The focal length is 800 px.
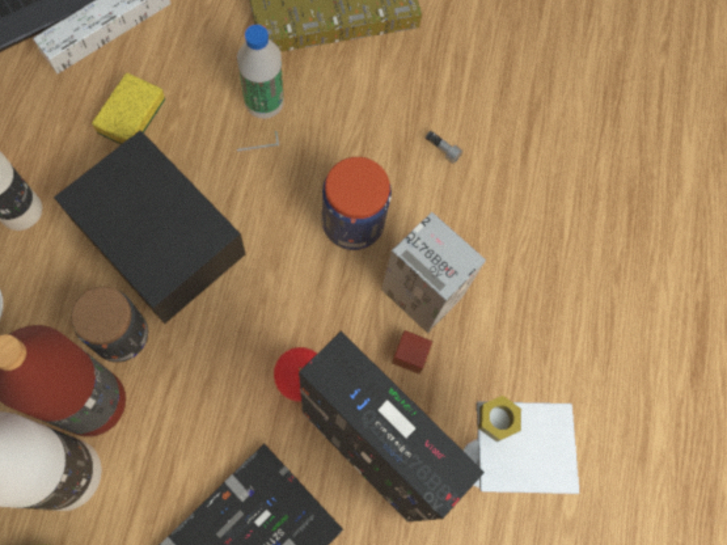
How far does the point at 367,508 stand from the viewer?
100.2 cm

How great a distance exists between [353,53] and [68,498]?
28.86 inches

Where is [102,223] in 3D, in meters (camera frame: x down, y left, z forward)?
(-0.063, 0.334, 1.005)

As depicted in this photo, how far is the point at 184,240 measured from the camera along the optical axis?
3.294ft

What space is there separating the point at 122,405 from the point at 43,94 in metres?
0.483

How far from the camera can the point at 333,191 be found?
3.249 feet

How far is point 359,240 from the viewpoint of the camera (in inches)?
41.77

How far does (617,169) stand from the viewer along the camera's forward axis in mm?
1165

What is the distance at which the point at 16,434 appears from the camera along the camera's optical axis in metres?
0.756

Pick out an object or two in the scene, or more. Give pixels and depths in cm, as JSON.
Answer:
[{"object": "box", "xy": [430, 271], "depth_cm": 92.7}]

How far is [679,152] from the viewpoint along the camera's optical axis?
1.179 metres

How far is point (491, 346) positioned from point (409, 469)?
1.223 ft

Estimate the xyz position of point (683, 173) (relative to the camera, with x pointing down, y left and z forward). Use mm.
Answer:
(-144, -461, 1169)

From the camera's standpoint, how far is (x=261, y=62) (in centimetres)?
103.2

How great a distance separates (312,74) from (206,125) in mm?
178
